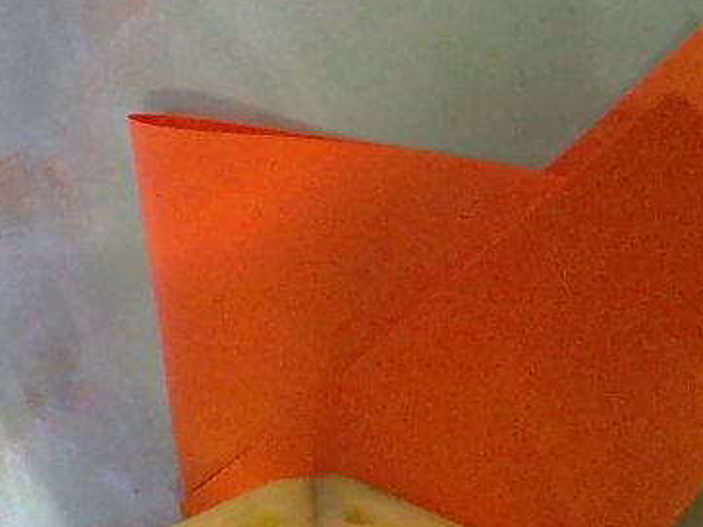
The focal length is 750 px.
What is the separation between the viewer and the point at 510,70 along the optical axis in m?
0.061

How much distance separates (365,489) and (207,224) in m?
0.037

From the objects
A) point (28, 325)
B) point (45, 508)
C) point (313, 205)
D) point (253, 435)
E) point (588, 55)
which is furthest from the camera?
point (45, 508)

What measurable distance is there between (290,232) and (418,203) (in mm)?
19

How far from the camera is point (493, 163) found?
0.212 ft

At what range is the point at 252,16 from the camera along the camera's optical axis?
8.1cm

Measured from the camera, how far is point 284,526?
79 mm

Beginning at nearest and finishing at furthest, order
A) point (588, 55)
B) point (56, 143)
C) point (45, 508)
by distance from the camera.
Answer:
1. point (588, 55)
2. point (56, 143)
3. point (45, 508)

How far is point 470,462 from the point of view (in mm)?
76

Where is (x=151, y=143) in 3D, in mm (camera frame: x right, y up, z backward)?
(-27, 16, -99)

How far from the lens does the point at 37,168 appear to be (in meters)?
0.133

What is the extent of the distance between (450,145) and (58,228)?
9.0cm

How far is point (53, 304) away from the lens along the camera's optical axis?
5.72 inches

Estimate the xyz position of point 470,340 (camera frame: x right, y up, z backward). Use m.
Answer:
(0.011, -0.007, -0.072)

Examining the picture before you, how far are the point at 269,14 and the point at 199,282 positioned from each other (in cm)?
3.8

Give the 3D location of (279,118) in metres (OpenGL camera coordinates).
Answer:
(-0.008, 0.016, -0.083)

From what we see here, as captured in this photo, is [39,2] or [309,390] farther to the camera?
[39,2]

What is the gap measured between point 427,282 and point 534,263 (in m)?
0.012

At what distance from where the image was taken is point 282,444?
0.098m

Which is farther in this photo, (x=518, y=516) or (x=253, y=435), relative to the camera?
(x=253, y=435)

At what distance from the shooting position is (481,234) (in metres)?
0.067

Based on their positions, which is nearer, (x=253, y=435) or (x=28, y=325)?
(x=253, y=435)

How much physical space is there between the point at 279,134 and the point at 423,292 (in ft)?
0.079
